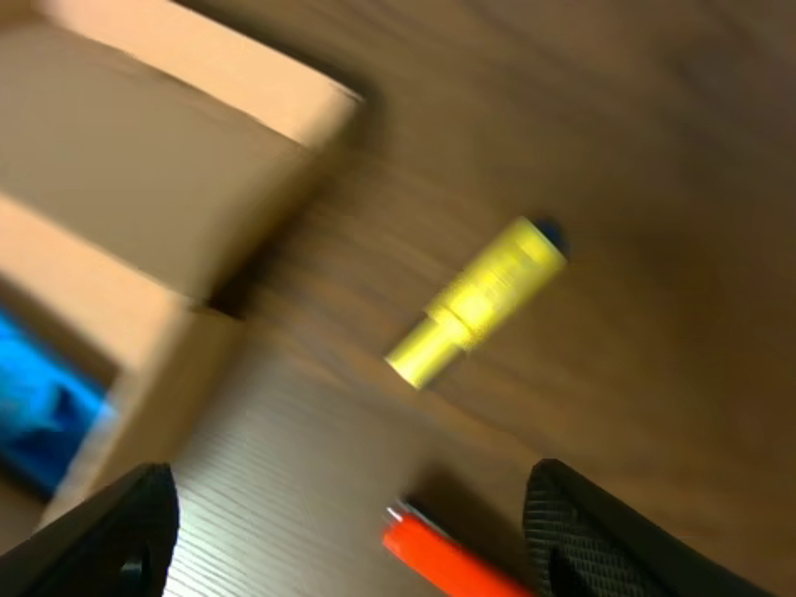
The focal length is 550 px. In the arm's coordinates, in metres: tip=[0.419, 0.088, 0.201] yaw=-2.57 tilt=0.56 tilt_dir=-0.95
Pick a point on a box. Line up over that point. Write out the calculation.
Box: pixel (75, 144)
Spot straight below the gripper: (360, 415)
Gap right in the picture: about -0.132 m
Gap up in the picture: about 0.126 m
Picture right, in the arm's axes = (cos(yaw), sin(yaw)) = (cos(-2.57), sin(-2.57)) = (-0.841, -0.541)
Picture up, in the arm's axes = (-sin(yaw), cos(yaw)) = (0.541, -0.841)
Move = gap right * picture right + gap up * picture up = -0.132 * (-0.841, -0.541) + 0.126 * (0.541, -0.841) = (0.179, -0.035) m
New position = tip + move = (0.419, 0.088) + (0.179, -0.035) = (0.598, 0.053) m
Length of the move = sqrt(0.179^2 + (-0.035)^2) = 0.182 m
Already lined up (within 0.02 m)? 0.182 >= 0.02, so no
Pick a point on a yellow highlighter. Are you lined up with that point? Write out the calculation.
Yellow highlighter: pixel (520, 260)
Spot straight below the gripper: (360, 415)
Gap right in the picture: about 0.085 m
Gap up in the picture: about 0.084 m
Picture right, in the arm's axes = (cos(yaw), sin(yaw)) = (cos(-2.57), sin(-2.57)) = (-0.841, -0.541)
Picture up, in the arm's axes = (-sin(yaw), cos(yaw)) = (0.541, -0.841)
Move = gap right * picture right + gap up * picture up = 0.085 * (-0.841, -0.541) + 0.084 * (0.541, -0.841) = (-0.026, -0.117) m
New position = tip + move = (0.419, 0.088) + (-0.026, -0.117) = (0.393, -0.029) m
Length of the move = sqrt((-0.026)^2 + (-0.117)^2) = 0.120 m
Lined up (within 0.02 m)? 0.120 >= 0.02, so no
